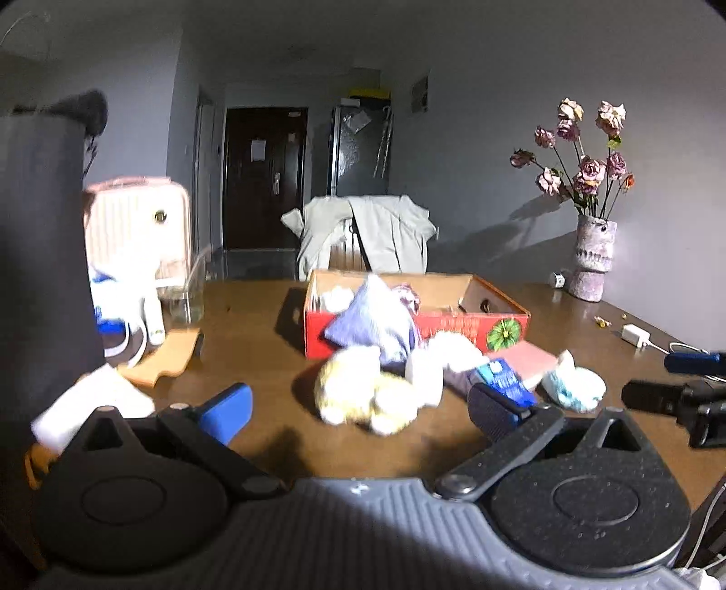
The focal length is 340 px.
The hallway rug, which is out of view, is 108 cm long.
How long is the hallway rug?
108 cm
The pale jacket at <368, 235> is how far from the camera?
1.35 m
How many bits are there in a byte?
Eight
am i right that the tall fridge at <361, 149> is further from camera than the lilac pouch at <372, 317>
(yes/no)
Yes
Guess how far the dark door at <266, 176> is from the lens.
4.62 m
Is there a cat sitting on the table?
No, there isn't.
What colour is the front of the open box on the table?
Red
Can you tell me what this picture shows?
A robot gripper's view of a brown table cluttered with a box, a plush toy, packets and a vase of flowers, with a door at the far end of the room.
